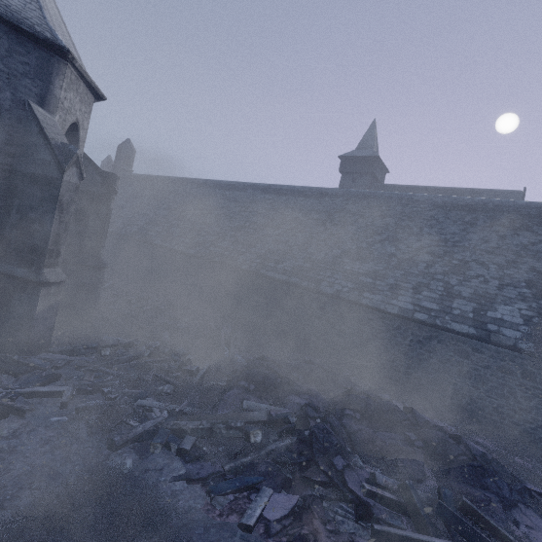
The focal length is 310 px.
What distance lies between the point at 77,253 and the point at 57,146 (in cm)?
406

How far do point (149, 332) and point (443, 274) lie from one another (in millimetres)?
11158

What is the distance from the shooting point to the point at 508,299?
1074 cm

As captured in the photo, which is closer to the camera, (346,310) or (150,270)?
(346,310)

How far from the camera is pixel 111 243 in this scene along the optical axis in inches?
937

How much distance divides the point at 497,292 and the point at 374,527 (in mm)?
9602

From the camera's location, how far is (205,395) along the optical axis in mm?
7430

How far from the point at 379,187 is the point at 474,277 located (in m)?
21.6

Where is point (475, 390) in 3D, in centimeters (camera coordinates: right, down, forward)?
(661, 384, 1009)

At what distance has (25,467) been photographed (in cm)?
501

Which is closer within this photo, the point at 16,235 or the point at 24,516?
the point at 24,516

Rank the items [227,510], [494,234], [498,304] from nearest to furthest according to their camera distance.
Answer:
[227,510] → [498,304] → [494,234]

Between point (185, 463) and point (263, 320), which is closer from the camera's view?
point (185, 463)

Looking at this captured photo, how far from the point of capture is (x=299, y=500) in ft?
17.7

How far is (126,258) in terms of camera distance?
2248cm

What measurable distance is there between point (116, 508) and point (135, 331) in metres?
6.86

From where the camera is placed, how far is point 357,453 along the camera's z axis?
674 centimetres

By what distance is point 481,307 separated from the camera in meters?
10.8

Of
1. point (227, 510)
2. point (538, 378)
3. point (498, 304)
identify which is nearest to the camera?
point (227, 510)

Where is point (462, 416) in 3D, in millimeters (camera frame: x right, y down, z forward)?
(6017, 4549, 9840)

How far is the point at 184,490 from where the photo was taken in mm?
5208

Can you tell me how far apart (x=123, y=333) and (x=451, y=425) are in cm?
1027

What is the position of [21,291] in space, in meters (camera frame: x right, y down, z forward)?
(-5.56, 0.44, 7.15)
